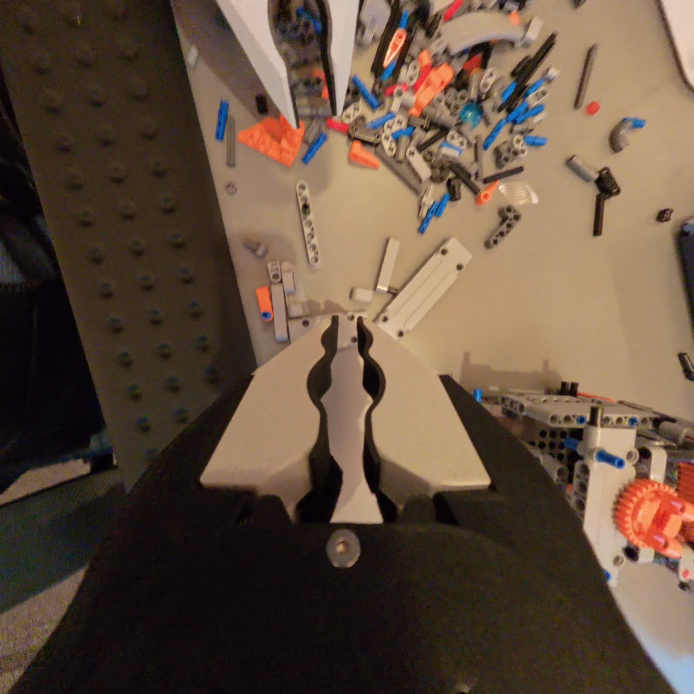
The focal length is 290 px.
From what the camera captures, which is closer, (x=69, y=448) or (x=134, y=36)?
(x=134, y=36)

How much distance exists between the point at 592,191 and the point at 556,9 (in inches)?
5.20

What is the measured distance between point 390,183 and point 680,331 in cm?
26.6

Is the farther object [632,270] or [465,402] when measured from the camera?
[632,270]

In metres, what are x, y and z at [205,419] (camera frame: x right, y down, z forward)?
(-0.038, 0.019, 0.078)

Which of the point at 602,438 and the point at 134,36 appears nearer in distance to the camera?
the point at 602,438

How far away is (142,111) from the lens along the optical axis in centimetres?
17.3

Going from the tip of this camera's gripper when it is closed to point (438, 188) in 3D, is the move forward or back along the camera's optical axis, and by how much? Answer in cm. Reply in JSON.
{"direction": "forward", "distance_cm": 6.1}

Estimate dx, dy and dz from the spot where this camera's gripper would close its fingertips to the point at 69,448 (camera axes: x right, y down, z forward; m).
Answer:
(-0.235, 0.100, 0.093)

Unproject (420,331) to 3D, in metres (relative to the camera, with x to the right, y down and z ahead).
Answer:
(0.056, -0.012, 0.220)

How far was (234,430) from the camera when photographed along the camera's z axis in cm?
7.5

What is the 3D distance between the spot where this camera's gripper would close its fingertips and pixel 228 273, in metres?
0.10

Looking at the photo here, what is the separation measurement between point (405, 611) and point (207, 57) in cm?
29.2

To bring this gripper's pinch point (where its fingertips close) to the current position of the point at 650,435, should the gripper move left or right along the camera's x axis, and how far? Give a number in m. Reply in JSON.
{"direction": "right", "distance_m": 0.163}

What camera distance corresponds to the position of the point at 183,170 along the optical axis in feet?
0.59

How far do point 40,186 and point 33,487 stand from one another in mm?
887

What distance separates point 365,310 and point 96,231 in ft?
0.57

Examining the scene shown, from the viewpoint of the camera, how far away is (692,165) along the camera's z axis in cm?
23.1

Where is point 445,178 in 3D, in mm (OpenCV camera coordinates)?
(71, -121, 209)

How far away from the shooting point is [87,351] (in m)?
0.18

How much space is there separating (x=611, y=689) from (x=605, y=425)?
0.13 metres

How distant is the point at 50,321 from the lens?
0.19m

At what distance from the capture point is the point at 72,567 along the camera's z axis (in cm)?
28.4

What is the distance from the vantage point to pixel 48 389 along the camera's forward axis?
194mm

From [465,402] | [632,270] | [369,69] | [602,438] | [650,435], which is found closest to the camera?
[465,402]

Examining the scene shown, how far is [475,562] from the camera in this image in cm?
4.8

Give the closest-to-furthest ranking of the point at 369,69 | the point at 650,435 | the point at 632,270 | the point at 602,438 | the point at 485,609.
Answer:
the point at 485,609
the point at 602,438
the point at 650,435
the point at 369,69
the point at 632,270
